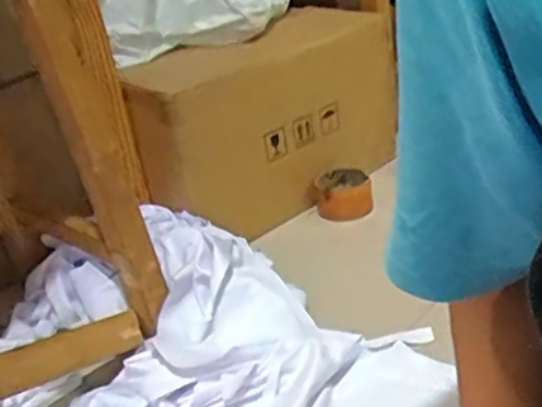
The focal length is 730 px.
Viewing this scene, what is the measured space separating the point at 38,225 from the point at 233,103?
0.271 meters

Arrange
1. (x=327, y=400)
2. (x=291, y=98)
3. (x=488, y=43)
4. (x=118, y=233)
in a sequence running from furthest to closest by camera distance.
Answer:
(x=291, y=98) → (x=118, y=233) → (x=327, y=400) → (x=488, y=43)

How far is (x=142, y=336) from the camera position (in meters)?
0.776

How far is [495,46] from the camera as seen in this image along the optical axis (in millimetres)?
248

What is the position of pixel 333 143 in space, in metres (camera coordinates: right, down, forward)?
(0.092, -0.087, 1.068)

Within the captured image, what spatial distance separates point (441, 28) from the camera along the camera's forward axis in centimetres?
27.4

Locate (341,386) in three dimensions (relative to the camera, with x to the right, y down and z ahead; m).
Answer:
(0.068, 0.177, 0.710)

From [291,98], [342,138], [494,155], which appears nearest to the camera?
[494,155]

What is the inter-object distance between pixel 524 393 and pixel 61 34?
1.947 feet

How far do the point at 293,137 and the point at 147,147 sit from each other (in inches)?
8.19

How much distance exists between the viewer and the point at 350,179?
1.046m

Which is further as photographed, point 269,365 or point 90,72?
point 90,72

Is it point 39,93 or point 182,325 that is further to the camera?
point 39,93

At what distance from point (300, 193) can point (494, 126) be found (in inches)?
30.75

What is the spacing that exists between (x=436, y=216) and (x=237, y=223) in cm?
69.5

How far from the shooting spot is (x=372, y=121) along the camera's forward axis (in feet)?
3.679

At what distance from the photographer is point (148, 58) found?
0.961 meters

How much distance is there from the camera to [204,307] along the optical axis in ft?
2.515

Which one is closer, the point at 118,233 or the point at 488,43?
the point at 488,43

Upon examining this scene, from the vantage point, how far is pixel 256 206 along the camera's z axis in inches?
40.50

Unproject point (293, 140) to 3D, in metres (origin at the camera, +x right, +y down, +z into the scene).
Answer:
(0.031, -0.087, 1.009)

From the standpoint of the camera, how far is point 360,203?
3.295 ft

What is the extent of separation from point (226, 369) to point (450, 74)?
48.2 centimetres
